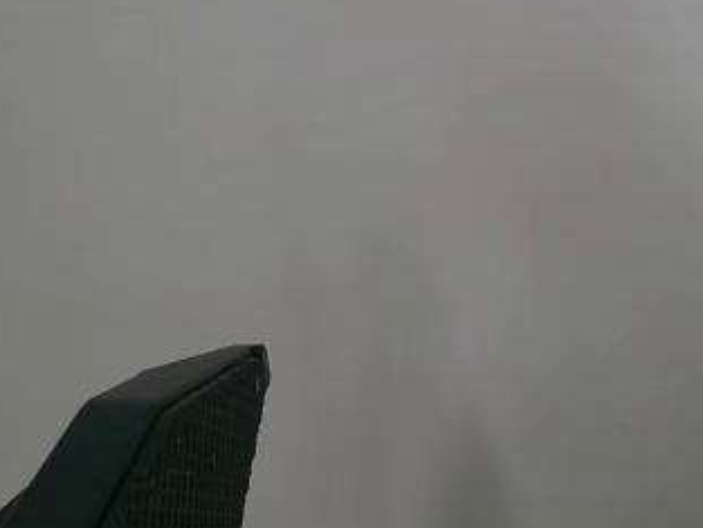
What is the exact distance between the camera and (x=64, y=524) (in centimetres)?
6.5

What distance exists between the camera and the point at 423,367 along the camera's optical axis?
19.0cm

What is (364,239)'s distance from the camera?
8.53 inches

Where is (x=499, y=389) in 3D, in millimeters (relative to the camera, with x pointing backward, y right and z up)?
(-182, 31, -26)

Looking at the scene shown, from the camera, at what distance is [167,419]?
7.7 cm

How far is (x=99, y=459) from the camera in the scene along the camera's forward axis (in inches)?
2.81

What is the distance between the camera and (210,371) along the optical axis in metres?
0.091

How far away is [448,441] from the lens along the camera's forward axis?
0.582 feet

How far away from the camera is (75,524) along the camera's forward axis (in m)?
0.065

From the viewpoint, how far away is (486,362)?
0.615ft

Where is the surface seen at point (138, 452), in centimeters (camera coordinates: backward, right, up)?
(-7.2, -1.6, -1.5)
